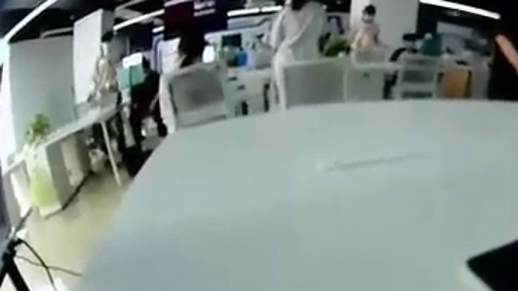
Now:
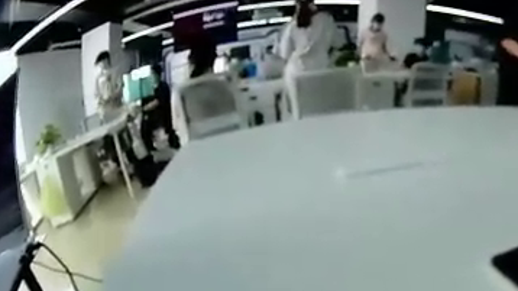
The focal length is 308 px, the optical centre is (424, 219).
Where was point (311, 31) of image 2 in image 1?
[302, 20]
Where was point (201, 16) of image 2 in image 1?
[192, 4]
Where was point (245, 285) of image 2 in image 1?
[225, 282]
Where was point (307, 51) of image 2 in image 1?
[296, 41]
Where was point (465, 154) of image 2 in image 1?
[452, 148]
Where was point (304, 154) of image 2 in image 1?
[289, 145]
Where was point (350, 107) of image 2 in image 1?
[339, 98]
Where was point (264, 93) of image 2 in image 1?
[252, 82]
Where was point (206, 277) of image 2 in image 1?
[187, 272]
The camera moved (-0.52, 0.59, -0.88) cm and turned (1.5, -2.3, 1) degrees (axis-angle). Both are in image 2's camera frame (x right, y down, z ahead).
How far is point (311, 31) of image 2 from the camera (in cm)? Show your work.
Same point in image 1: (302, 20)
Lens distortion: too large to triangulate
Depth ≈ 199.4 cm
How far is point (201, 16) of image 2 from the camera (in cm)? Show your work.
Same point in image 1: (192, 4)
Lens distortion: too large to triangulate
Depth ≈ 170.2 cm
